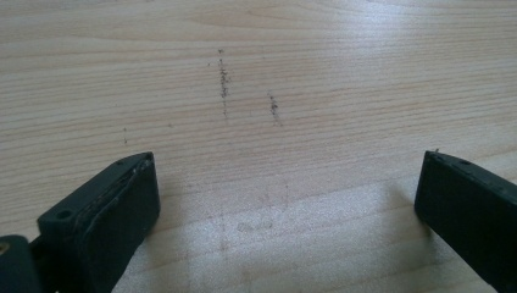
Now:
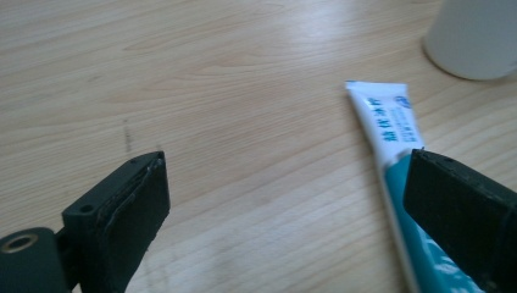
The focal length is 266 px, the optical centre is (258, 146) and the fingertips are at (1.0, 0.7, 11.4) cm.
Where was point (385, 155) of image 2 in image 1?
out of view
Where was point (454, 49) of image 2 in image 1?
out of view
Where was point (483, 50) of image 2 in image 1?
out of view
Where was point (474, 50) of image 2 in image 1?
out of view
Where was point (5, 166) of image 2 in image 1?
[44, 84]
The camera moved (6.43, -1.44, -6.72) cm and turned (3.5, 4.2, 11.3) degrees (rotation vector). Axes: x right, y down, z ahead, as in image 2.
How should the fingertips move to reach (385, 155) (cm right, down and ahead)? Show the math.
In image 1: out of view, so can't triangulate
Estimated depth ≈ 15.7 cm
Right of the camera = (x − centre x) × depth ÷ focal length = (385 − 258) × 15.7 ÷ 266 = 7.5 cm
Down from the camera = (y − centre y) × depth ÷ focal length = (155 − 146) × 15.7 ÷ 266 = 0.5 cm
From the fingertips = (right, down, depth) − fingertips = (7.5, 0.5, 15.7) − (1.0, 0.7, 11.4) = (6.5, -0.2, 4.3) cm
Is that point where the fingertips would close? no
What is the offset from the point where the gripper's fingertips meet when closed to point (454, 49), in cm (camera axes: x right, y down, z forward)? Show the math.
In image 1: out of view, so can't triangulate
Estimated depth ≈ 19.4 cm
Right of the camera ≈ 14.5 cm
Down from the camera ≈ -7.2 cm
From the fingertips = (right, down, depth) − fingertips = (14.5, -7.2, 19.4) − (1.0, 0.7, 11.4) = (13.5, -7.9, 8.0) cm
Is that point where the fingertips would close? no
